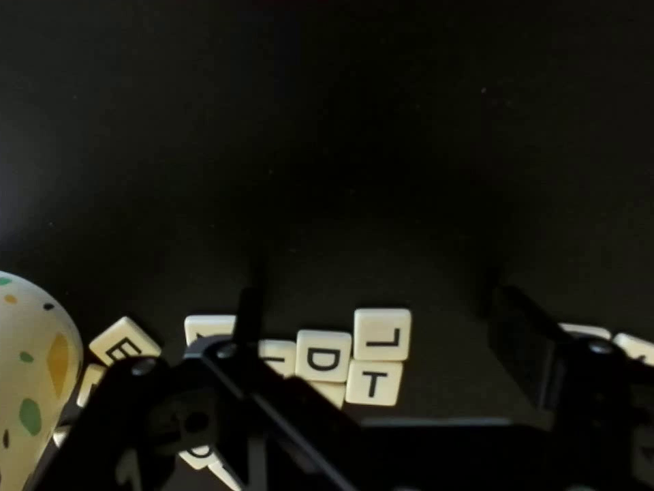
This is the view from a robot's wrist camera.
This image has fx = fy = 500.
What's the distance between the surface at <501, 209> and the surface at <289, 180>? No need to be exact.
7cm.
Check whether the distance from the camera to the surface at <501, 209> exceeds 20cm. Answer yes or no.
No.
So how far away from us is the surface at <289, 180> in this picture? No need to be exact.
15cm.
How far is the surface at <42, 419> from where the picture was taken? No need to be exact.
14cm.
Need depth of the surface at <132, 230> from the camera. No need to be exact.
16cm.
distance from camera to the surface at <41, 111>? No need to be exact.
14cm.
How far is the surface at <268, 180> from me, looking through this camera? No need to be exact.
15cm.
